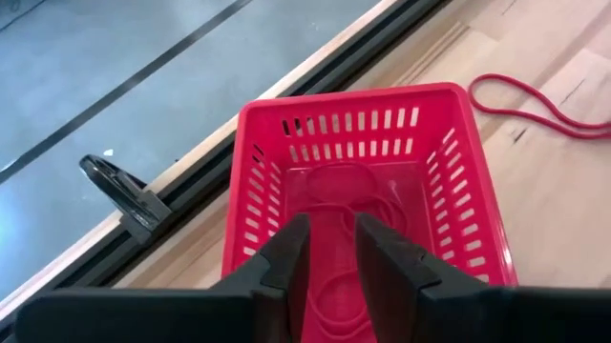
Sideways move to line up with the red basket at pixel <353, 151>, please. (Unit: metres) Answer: right: 0.017 metres
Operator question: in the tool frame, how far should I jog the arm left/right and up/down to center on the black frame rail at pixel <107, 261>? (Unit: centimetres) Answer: left: 13.0 centimetres, then down: 5.6 centimetres
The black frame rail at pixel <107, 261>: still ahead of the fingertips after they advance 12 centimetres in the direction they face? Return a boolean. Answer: false
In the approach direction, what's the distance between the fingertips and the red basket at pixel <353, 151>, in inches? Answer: 3.3 inches
